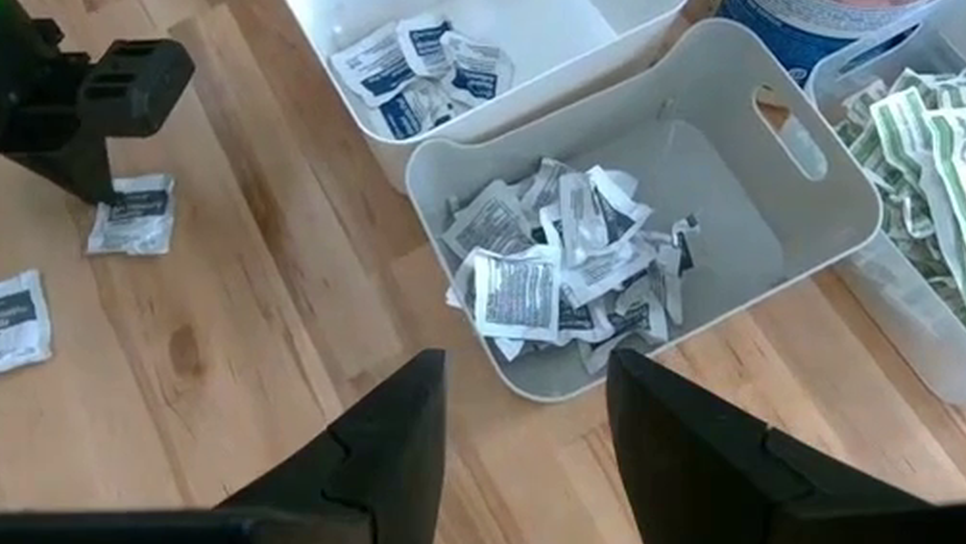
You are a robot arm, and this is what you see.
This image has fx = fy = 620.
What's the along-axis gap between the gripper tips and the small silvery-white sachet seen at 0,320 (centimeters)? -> 22.2
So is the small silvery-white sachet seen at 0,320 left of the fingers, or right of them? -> left
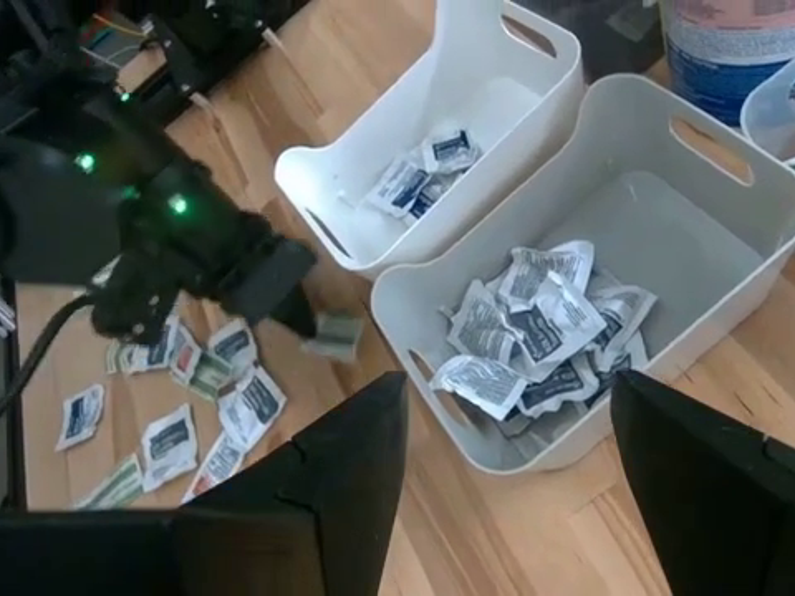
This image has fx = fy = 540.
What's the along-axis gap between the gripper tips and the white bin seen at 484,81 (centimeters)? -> 34.5
